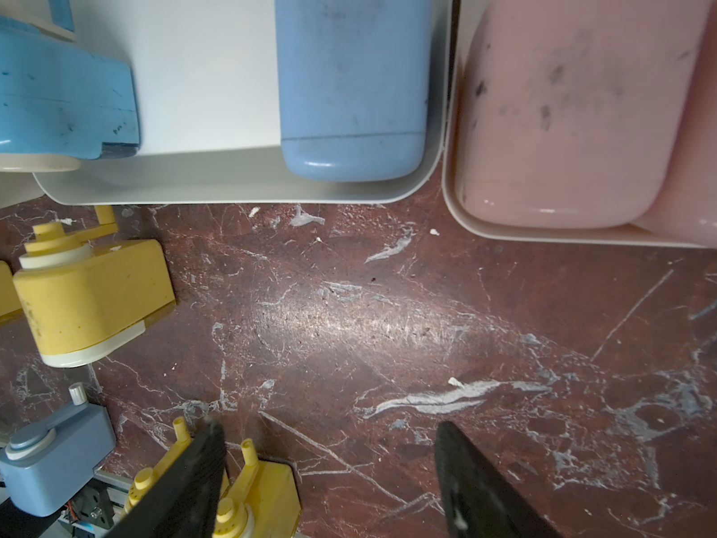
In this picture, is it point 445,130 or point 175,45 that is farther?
point 175,45

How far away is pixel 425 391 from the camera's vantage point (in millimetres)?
226

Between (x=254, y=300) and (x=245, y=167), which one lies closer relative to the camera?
(x=245, y=167)

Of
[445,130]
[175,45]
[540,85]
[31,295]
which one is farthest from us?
[175,45]

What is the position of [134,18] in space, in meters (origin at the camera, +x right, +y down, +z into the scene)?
(-0.147, -0.153, 0.181)

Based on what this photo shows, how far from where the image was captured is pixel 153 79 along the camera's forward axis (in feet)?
0.627

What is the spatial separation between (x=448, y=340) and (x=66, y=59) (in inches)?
11.03

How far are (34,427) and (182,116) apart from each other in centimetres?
32.3

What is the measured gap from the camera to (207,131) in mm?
195

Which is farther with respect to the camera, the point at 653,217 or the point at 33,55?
the point at 33,55

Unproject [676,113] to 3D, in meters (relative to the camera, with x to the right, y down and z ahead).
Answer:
(0.086, -0.039, 0.091)

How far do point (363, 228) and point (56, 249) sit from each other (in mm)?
192

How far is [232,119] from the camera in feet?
0.622

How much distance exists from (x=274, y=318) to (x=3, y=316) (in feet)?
0.993

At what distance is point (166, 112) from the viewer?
197 millimetres

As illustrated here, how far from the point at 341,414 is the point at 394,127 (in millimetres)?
216

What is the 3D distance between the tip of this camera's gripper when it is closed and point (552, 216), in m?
0.097

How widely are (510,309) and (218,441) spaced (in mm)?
175

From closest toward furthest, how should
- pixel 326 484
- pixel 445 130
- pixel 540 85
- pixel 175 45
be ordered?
pixel 540 85
pixel 445 130
pixel 175 45
pixel 326 484

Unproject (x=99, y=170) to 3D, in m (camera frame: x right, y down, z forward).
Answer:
(-0.202, -0.071, 0.213)

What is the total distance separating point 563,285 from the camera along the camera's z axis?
0.187m

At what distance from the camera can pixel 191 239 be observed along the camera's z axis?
227 millimetres

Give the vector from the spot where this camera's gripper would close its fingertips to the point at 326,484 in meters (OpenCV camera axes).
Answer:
(-0.022, 0.135, 0.183)

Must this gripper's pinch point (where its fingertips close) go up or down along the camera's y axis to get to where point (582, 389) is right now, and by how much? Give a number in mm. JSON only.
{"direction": "down", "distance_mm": 20}

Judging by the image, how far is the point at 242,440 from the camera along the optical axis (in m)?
0.284

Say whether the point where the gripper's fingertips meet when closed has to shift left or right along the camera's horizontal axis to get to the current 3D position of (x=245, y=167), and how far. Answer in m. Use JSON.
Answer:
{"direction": "left", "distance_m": 0.065}

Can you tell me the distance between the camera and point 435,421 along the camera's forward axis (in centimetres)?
23.3
